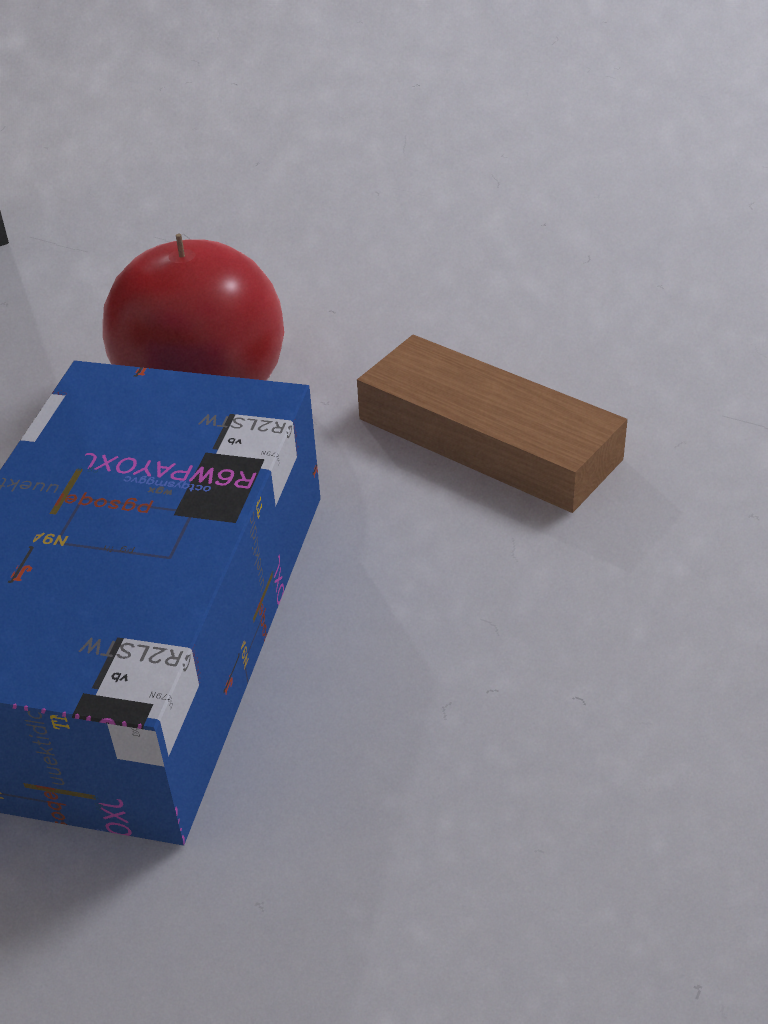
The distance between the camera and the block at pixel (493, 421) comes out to 56.2 centimeters.
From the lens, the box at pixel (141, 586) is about 44.2 centimeters away.
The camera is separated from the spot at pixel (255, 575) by 48.1 centimeters.
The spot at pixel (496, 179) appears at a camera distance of 76.2 centimeters.
